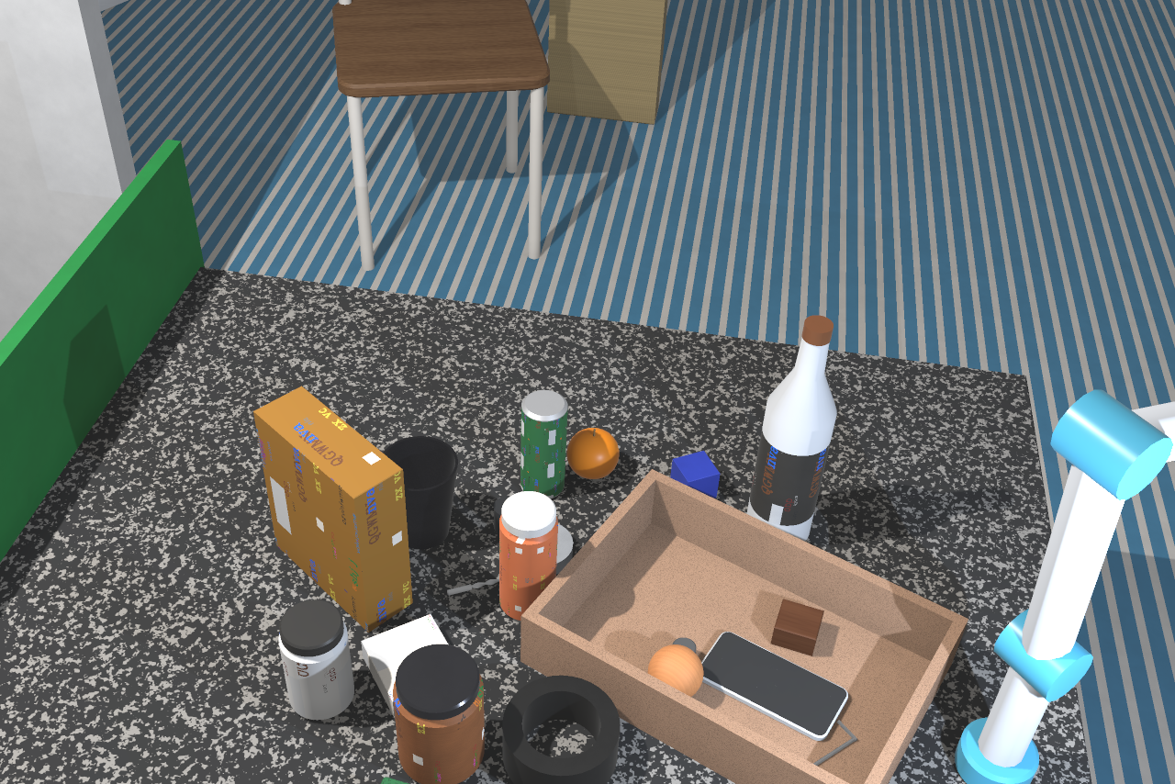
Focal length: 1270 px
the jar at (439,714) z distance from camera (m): 1.15
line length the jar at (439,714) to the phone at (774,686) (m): 0.37
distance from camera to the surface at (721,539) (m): 1.44
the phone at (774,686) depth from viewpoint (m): 1.31
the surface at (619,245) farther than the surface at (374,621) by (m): 1.64
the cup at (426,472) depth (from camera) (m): 1.46
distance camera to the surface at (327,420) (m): 1.31
